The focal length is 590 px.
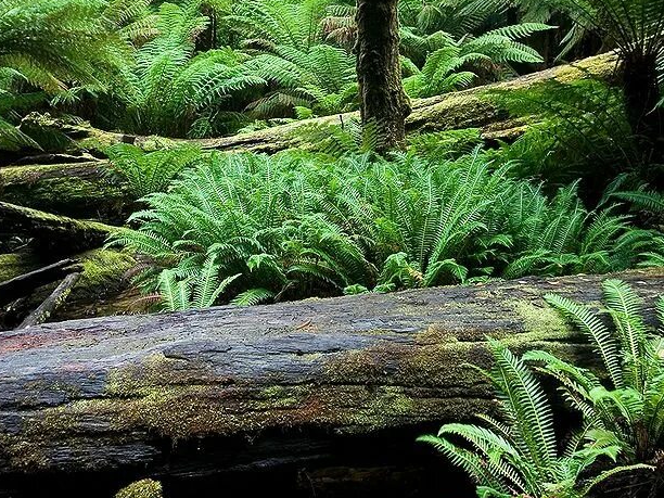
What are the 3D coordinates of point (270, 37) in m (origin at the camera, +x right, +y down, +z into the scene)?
(-1.04, -3.46, 9.33)

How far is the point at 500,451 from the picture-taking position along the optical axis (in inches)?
66.8

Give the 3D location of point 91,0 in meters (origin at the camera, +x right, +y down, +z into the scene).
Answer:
(-2.69, -2.77, 6.13)

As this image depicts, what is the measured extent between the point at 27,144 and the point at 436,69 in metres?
5.08

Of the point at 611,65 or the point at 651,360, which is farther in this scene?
the point at 611,65

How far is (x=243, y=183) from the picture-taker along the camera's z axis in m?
4.14

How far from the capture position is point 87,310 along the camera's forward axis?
11.9 ft

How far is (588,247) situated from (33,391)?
9.40 ft

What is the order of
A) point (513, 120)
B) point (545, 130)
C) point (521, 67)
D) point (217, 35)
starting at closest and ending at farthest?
point (545, 130) → point (513, 120) → point (521, 67) → point (217, 35)

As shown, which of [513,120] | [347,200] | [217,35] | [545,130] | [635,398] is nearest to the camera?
[635,398]

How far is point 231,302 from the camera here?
3.25m

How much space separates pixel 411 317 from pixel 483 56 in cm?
651

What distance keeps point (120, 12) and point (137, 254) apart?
504 cm

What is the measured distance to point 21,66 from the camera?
5437 millimetres

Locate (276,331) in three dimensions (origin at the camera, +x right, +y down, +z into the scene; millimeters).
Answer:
(-218, 300, 2166)

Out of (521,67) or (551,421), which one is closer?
(551,421)

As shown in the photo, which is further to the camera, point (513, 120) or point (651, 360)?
point (513, 120)

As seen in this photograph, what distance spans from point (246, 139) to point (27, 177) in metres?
2.56

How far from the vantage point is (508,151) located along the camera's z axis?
183 inches

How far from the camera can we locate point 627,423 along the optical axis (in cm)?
187

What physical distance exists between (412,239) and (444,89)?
473 centimetres

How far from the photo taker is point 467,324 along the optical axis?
2.19 metres

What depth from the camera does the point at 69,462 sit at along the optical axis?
171cm
